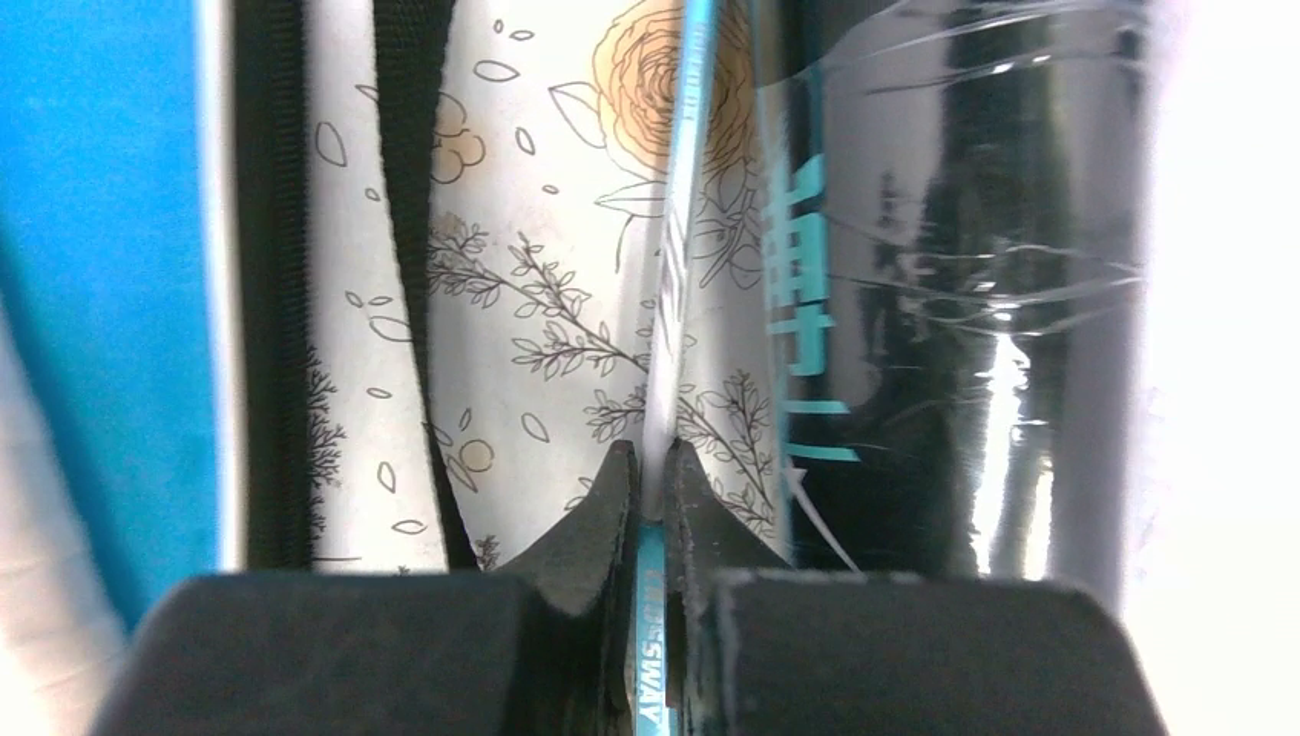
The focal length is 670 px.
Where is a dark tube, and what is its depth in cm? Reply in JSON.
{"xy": [954, 146], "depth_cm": 9.3}
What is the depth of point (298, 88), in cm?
12.9
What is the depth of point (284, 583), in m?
0.034
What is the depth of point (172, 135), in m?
0.126
